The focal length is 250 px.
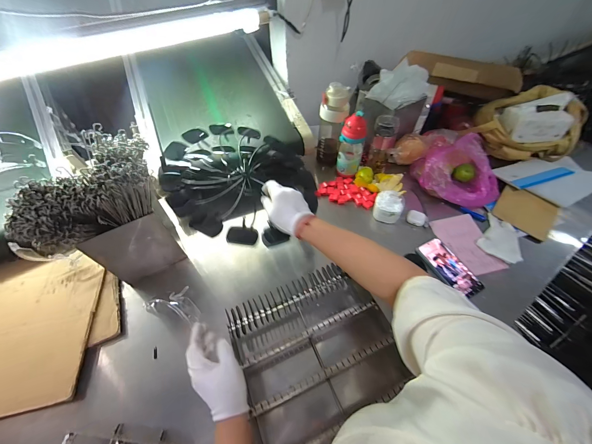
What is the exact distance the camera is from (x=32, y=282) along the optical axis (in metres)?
0.609

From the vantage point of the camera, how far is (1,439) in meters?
0.494

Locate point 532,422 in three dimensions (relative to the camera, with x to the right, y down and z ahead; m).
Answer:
(0.159, 0.135, 0.168)

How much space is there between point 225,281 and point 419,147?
2.342 feet

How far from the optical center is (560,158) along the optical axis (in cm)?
79.9

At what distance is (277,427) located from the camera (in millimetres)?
837

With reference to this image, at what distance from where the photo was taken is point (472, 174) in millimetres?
799

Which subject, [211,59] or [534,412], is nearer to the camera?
[534,412]

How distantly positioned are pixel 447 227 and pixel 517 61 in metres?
1.049

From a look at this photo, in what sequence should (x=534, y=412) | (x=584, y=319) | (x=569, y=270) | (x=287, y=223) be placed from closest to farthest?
(x=534, y=412)
(x=287, y=223)
(x=584, y=319)
(x=569, y=270)

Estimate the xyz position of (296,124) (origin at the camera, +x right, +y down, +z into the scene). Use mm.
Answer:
(2, -310, 797)

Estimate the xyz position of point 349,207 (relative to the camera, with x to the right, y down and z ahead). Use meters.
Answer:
(0.170, -0.044, 0.793)

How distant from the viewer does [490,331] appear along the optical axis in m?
0.244

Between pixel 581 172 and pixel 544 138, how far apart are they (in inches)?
6.88

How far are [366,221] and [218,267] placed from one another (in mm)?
453

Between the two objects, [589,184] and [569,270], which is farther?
[569,270]

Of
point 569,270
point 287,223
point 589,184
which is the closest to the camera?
point 287,223

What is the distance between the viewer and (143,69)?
0.834 meters

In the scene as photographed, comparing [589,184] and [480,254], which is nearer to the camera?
[480,254]

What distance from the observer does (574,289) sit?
1009mm

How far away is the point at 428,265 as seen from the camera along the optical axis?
623mm

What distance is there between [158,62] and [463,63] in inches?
40.53

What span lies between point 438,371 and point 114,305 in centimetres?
67.0
